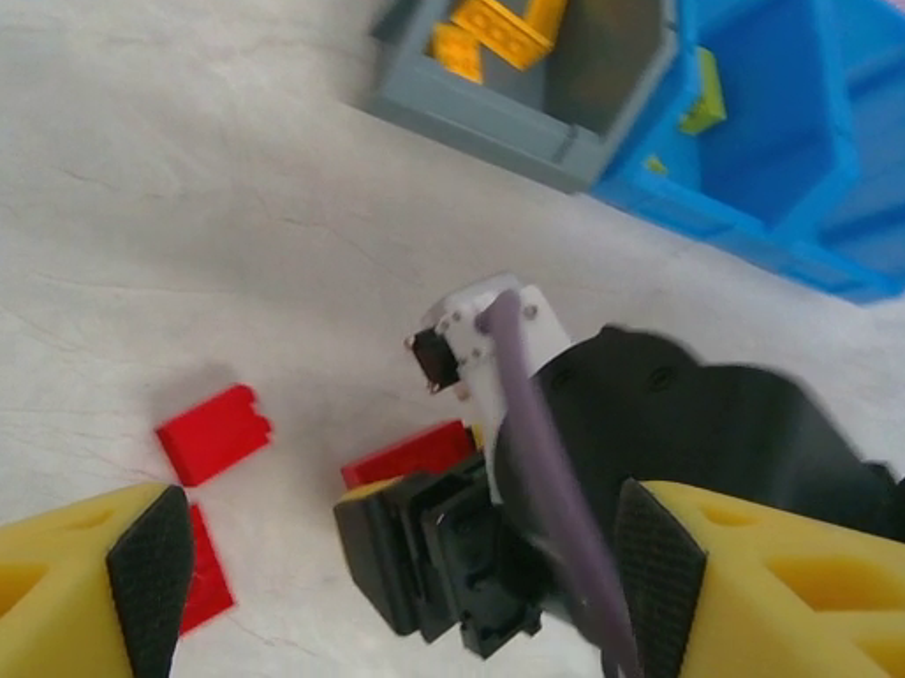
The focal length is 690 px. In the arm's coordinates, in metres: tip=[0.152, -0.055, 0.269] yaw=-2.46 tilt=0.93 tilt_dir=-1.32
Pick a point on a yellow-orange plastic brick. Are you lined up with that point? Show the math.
Yellow-orange plastic brick: pixel (523, 36)
Spot straight below the gripper: (118, 517)
Gap right in the image ≈ 0.218 m
Gap up in the image ≈ 0.310 m
Image right, in the arm's axes = (cos(yaw), sin(yaw)) = (cos(-2.46), sin(-2.46)) = (-0.777, -0.630)
Image up, in the arm's axes = (-sin(yaw), cos(yaw)) = (0.630, -0.777)
Move = gap right · image right + gap up · image up = 0.218 · (-0.777, -0.630) + 0.310 · (0.630, -0.777) = (0.026, -0.378) m
Target = tip + move = (0.152, -0.055) + (0.026, -0.378) = (0.178, -0.433) m
Distance to move = √(0.026² + (-0.378)²) = 0.379 m
Lined up (within 0.02 m)? 0.379 ≥ 0.02, so no
